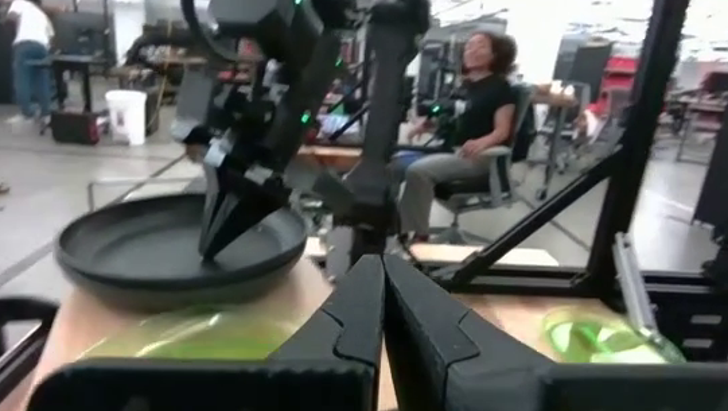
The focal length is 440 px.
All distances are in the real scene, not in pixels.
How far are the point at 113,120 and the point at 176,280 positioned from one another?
5.27 meters

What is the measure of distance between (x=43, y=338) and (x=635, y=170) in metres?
0.78

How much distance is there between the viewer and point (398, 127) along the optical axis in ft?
2.05

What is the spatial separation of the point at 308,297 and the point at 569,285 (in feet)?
1.66

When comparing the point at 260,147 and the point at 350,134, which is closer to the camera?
the point at 260,147

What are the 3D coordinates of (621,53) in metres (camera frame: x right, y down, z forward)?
(2.743, -1.627, 4.707)

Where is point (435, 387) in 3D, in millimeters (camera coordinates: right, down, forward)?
(10, 27, 65)

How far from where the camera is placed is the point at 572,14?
4.65 metres

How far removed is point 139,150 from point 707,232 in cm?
535.7

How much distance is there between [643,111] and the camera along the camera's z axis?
609 millimetres

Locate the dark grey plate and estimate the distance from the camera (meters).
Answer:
(128, 241), 0.371 meters

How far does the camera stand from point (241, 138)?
1.109ft

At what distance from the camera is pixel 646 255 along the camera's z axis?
9.630ft

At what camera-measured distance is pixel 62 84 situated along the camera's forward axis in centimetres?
458.2

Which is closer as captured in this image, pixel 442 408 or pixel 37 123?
pixel 442 408

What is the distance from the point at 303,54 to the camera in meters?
0.34

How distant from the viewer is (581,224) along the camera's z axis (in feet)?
11.46
